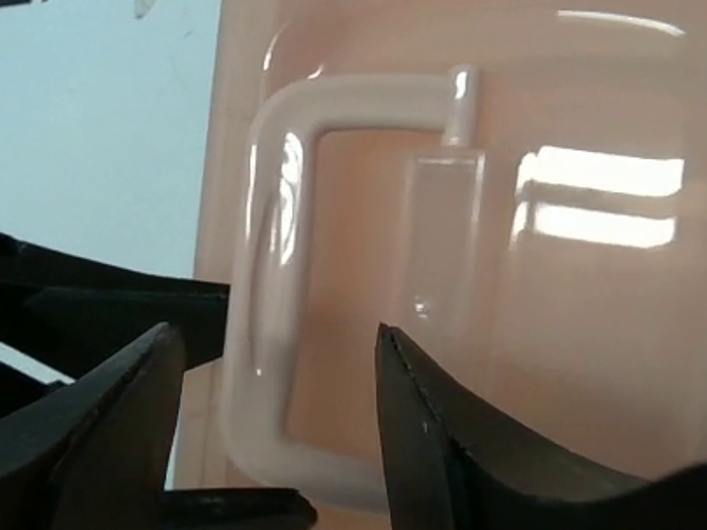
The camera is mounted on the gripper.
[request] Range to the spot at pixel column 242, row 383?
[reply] Close to 18.3 cm.
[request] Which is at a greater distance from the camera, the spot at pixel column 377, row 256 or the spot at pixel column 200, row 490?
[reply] The spot at pixel column 377, row 256 is more distant.
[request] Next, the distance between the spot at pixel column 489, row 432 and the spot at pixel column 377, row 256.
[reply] Around 10.3 cm.
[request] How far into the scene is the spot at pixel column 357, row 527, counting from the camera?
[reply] I'd say 18.9 cm.
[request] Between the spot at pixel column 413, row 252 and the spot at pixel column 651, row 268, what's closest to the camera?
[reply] Pretty sure it's the spot at pixel column 651, row 268.
